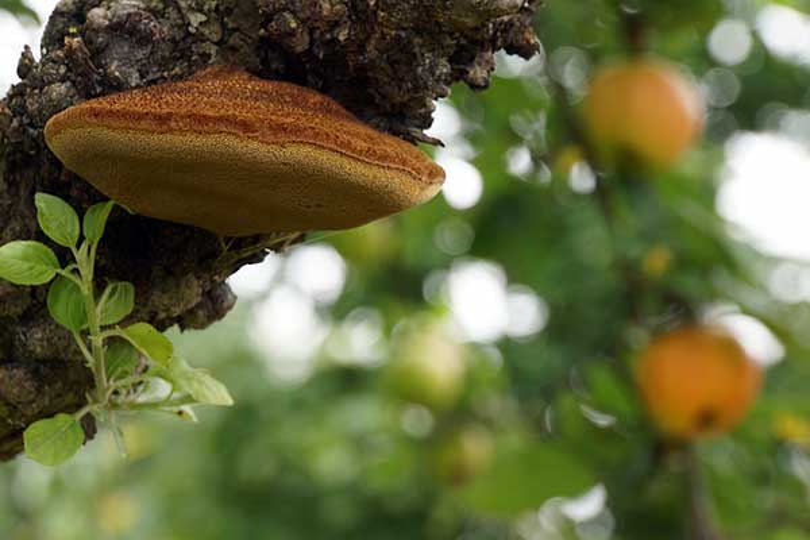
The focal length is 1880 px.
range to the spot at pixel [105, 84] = 63cm.
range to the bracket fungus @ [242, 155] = 60cm.
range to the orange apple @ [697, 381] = 110cm.
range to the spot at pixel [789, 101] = 130cm.
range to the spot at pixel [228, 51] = 64cm.
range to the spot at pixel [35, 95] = 64cm.
